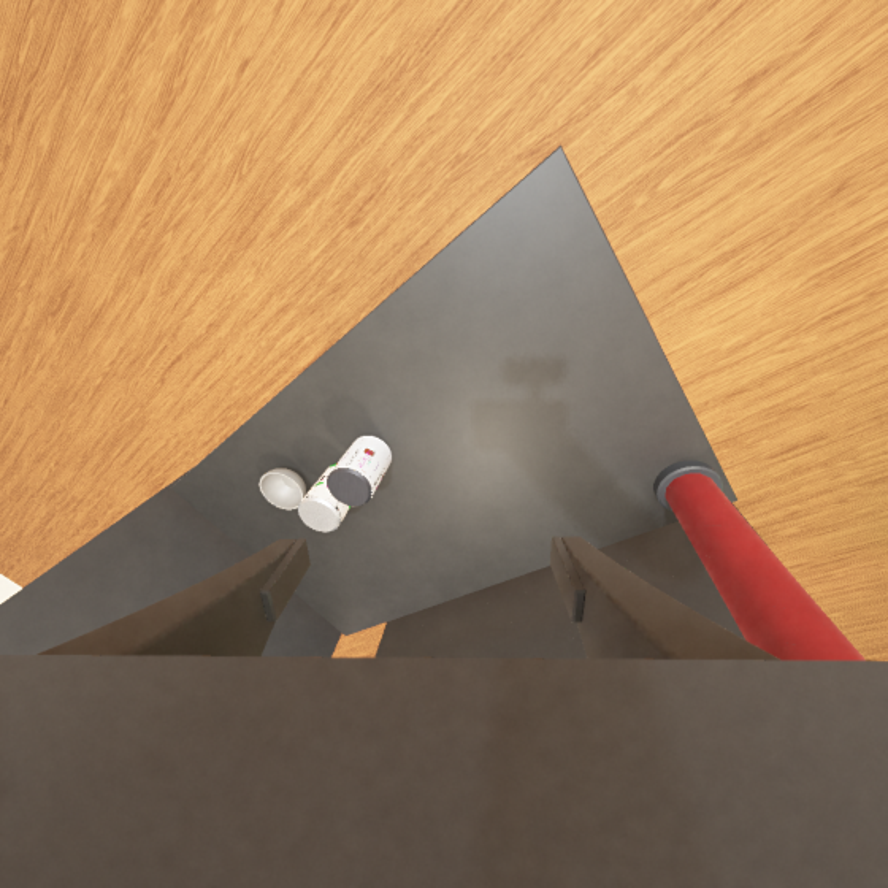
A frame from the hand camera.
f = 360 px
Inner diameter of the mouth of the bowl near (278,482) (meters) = 0.081
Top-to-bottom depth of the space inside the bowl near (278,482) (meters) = 0.036
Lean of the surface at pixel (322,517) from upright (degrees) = 90
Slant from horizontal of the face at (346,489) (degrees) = 0
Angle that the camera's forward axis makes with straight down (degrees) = 31
